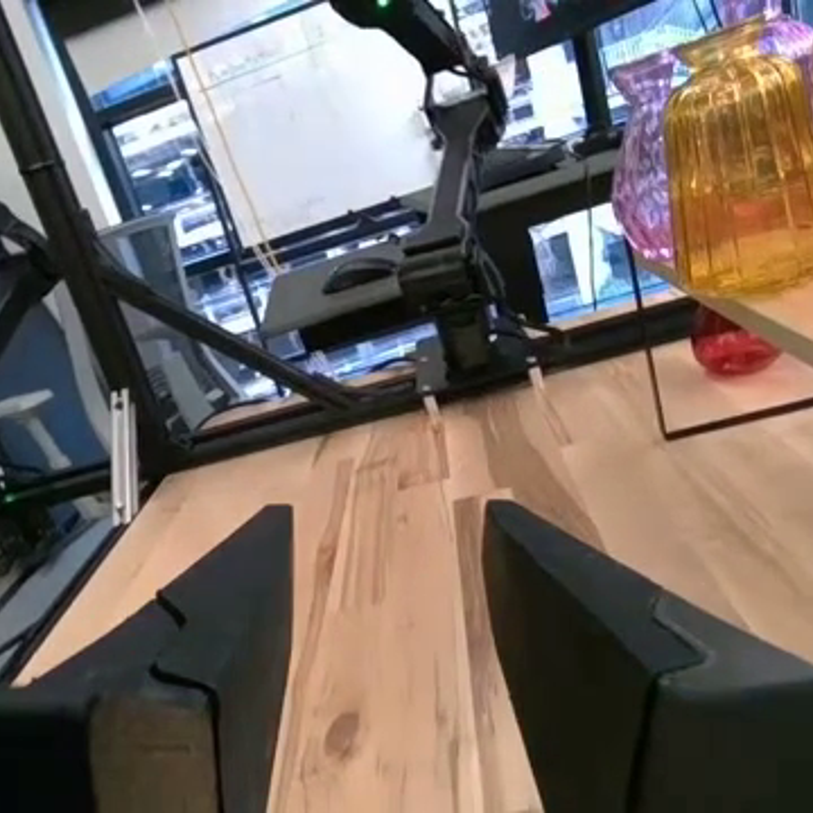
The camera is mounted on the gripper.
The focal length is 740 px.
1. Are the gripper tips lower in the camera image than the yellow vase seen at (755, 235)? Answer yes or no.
yes
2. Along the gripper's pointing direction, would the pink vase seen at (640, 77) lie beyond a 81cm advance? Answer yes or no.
no
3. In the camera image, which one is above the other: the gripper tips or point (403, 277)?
point (403, 277)
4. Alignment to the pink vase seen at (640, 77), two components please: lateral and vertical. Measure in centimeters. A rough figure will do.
right: 16cm, then up: 8cm
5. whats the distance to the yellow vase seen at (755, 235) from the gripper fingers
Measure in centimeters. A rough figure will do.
27cm
